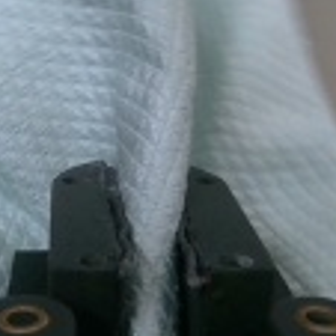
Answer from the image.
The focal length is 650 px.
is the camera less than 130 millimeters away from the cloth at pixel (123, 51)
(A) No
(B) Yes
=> (B)
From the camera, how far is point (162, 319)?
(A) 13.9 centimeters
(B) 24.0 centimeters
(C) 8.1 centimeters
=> (C)
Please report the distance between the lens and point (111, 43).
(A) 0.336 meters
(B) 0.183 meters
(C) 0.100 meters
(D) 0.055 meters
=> (C)
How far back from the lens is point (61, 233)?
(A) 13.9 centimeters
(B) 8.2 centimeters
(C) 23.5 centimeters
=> (B)
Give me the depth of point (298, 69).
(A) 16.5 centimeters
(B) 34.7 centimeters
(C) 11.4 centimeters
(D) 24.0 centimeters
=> (C)
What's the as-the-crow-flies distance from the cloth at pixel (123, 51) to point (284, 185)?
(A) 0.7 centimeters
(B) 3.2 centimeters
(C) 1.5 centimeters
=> (B)
